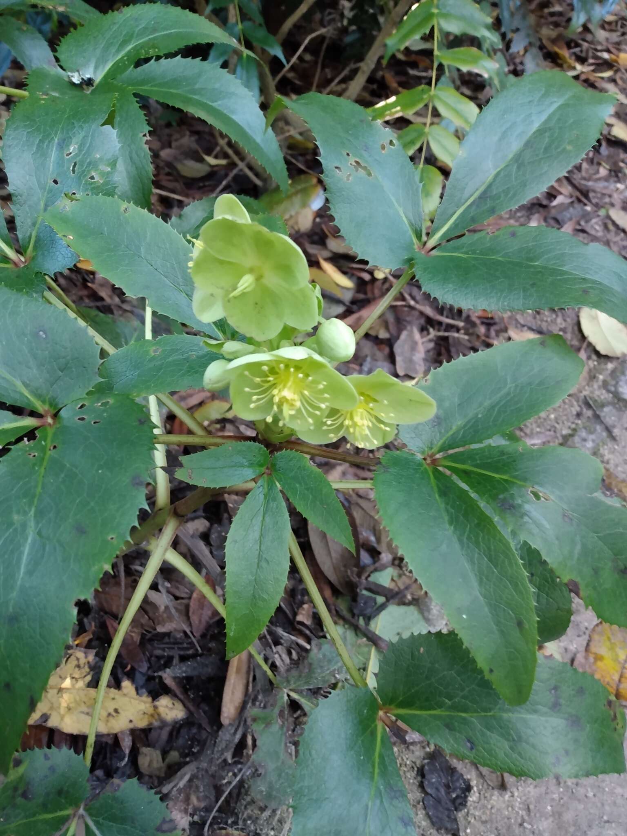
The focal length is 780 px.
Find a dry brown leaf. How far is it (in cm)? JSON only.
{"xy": [80, 701], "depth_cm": 35.5}
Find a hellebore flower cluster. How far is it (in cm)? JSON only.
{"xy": [282, 365], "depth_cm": 26.2}
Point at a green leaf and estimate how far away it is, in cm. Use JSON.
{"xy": [462, 568], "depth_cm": 26.7}
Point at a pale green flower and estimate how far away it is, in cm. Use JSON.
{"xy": [251, 275], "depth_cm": 24.7}
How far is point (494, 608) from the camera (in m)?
0.26
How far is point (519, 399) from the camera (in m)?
0.31
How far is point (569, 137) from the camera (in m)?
0.32
